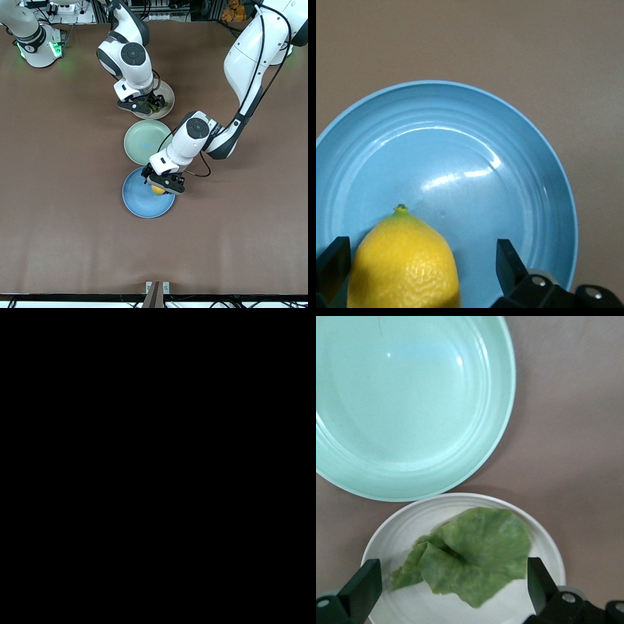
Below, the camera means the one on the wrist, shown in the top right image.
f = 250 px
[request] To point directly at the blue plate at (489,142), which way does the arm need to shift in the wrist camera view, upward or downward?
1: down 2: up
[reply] 2
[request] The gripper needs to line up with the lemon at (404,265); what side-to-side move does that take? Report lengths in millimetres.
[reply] Left: 6 mm
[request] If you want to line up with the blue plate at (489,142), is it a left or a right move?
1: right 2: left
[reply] 1
